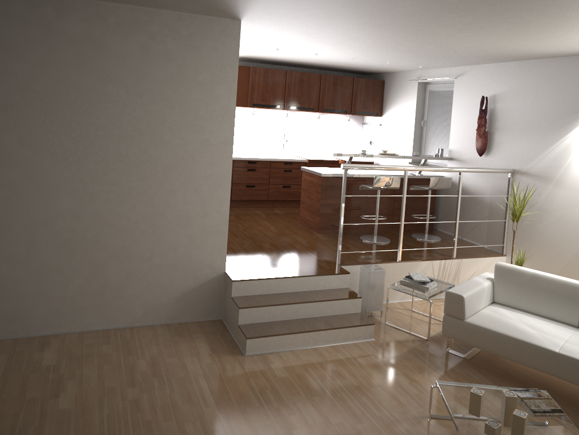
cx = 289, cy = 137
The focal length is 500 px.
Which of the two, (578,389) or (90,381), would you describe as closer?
(90,381)

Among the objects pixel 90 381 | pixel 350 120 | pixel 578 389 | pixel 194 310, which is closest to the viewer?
pixel 90 381

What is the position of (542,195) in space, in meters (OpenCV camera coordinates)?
(2.85, 0.64, 5.57)

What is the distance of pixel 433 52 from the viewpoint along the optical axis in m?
5.74

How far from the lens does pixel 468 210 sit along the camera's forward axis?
6630 millimetres

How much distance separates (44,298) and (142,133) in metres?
1.58

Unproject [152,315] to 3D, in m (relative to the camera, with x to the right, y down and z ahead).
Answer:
(-1.23, 1.59, 4.45)

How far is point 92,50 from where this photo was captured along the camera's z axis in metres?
4.11

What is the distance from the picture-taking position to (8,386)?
336 centimetres

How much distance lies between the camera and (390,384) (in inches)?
147

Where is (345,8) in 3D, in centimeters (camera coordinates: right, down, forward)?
(42, -98, 377)

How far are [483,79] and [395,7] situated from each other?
337 centimetres

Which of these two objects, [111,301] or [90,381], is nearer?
[90,381]

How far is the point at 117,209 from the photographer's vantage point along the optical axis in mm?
4274

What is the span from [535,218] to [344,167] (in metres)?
2.38

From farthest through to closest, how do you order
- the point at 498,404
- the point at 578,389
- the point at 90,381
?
the point at 578,389 → the point at 90,381 → the point at 498,404

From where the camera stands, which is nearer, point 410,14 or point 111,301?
point 410,14

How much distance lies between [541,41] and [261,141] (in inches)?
195

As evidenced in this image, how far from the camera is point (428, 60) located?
648 cm

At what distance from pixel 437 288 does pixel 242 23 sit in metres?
3.14

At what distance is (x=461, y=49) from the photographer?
17.7 ft

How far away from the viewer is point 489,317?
13.6 ft

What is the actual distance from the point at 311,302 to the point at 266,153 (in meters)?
4.31
